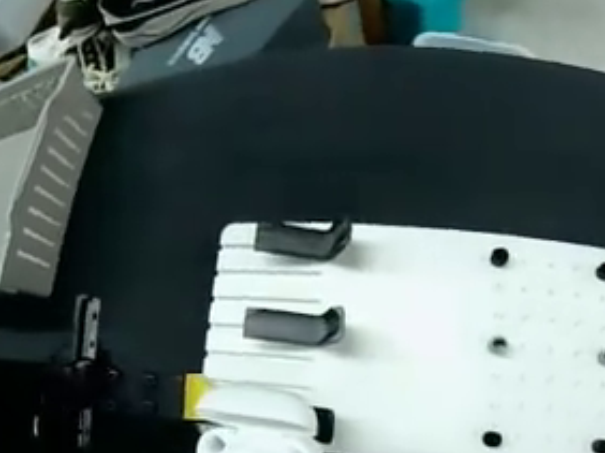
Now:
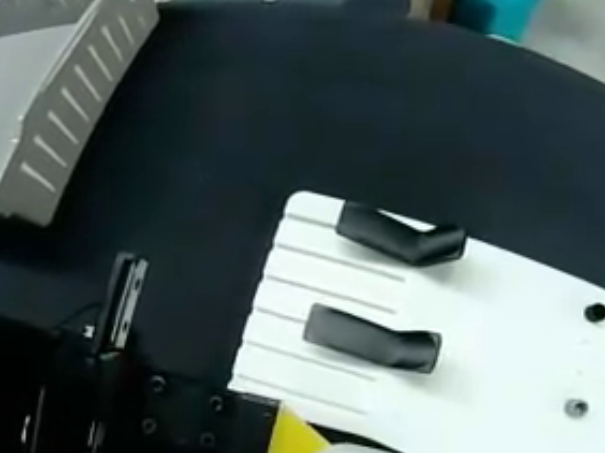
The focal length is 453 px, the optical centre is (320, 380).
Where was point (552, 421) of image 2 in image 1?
[478, 363]
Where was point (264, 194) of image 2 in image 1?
[206, 233]
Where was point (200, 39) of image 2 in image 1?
[139, 118]
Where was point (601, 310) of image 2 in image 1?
[502, 253]
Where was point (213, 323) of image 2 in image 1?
[184, 343]
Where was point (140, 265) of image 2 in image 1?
[94, 301]
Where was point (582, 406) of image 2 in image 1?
[502, 342]
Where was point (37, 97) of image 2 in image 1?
[17, 197]
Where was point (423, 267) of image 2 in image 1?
[333, 259]
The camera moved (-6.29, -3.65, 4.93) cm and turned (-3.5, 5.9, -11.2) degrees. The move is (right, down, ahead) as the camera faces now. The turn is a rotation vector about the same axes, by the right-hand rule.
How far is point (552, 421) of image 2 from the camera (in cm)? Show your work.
Same point in image 1: (478, 363)
Lens distortion: too large to triangulate
Estimated depth ≈ 24.4 cm
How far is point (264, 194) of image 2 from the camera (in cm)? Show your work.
Same point in image 1: (206, 233)
Lens distortion: too large to triangulate
Estimated depth ≈ 26.9 cm
